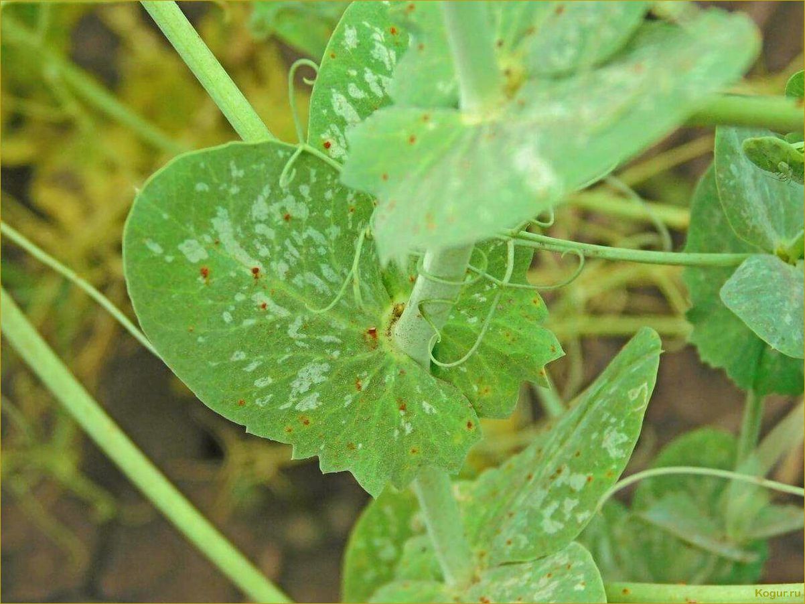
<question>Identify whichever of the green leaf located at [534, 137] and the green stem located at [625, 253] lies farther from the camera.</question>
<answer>green stem</answer>
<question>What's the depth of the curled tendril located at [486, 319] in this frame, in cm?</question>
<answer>22.3</answer>
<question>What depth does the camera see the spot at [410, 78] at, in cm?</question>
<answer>19.3</answer>
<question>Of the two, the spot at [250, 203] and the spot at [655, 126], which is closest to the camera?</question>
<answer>spot at [655, 126]</answer>
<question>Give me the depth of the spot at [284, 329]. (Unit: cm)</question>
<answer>21.8</answer>
